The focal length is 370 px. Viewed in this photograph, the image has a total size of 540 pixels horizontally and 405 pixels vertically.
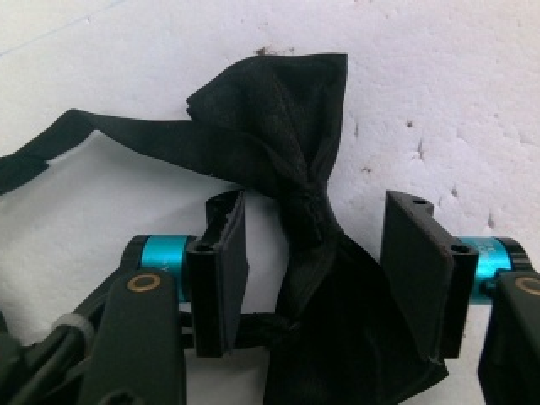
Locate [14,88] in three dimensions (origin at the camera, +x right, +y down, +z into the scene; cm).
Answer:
(-8.3, -3.7, 12.0)

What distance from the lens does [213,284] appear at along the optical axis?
70 mm

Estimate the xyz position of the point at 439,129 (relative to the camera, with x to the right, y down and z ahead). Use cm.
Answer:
(5.4, -2.3, 11.4)

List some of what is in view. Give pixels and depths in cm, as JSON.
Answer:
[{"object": "white sheet", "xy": [513, 102], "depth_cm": 11.5}]

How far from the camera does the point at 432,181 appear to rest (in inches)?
4.39

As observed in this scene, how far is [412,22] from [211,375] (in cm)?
12.7

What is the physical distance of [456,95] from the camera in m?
0.115

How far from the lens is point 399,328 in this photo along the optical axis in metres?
0.086

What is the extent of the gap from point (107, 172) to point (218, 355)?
0.071 m

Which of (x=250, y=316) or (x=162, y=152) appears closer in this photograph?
(x=250, y=316)

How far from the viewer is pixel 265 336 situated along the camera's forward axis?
0.254 ft

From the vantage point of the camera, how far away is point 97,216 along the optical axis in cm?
11.3

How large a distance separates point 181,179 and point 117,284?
5.2 centimetres

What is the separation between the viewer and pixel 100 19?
4.85 inches

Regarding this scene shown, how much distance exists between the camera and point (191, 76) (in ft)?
0.390

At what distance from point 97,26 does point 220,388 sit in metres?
0.121

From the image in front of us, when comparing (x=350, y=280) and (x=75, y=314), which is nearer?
(x=75, y=314)
